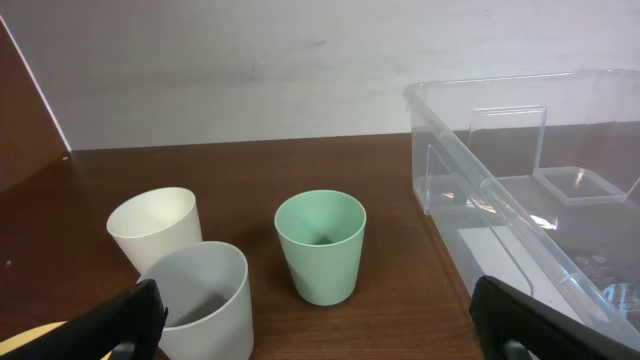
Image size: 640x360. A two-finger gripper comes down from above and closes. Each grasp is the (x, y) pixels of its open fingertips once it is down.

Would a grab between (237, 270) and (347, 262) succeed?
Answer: No

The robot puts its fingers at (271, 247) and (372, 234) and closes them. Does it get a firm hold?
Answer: Yes

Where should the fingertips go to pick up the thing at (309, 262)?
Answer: [[271, 246], [373, 237]]

